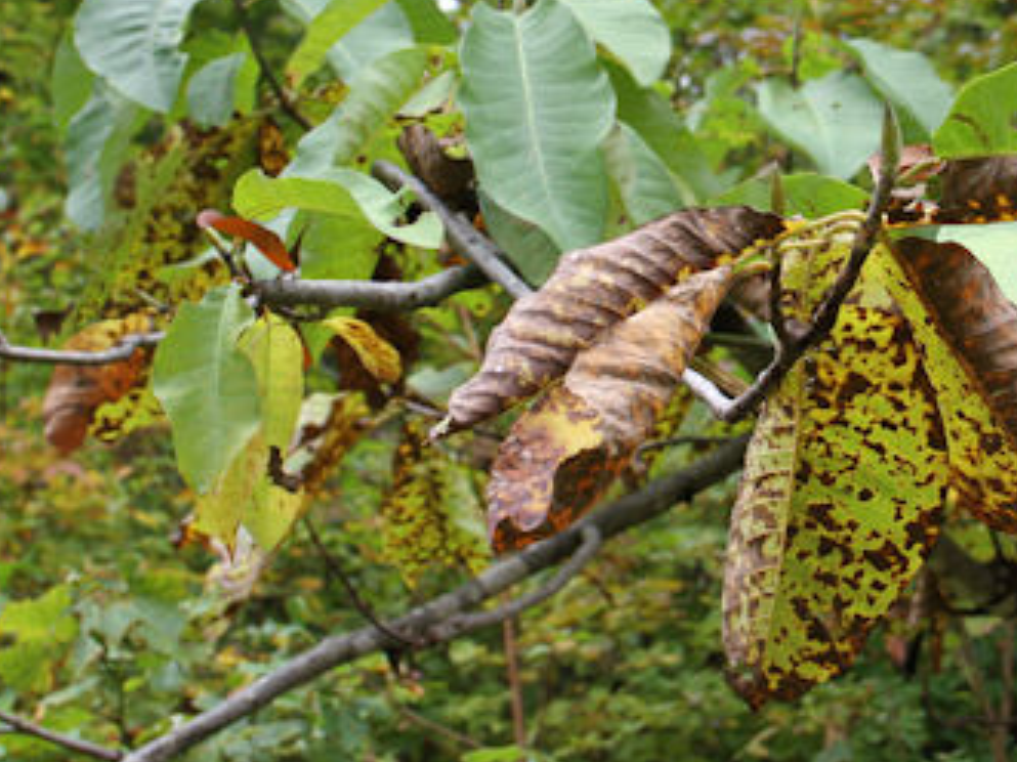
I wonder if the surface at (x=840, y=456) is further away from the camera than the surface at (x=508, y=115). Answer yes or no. No.
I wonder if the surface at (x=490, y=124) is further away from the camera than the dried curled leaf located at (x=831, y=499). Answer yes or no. Yes.
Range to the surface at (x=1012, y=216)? Approx. 0.66 m.
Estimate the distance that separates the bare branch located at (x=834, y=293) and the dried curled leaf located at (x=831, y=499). Approx. 0.12 m.
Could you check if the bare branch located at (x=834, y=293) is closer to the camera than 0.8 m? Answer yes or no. Yes.
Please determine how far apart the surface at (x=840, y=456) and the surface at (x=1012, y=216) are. Approx. 0.12 m.
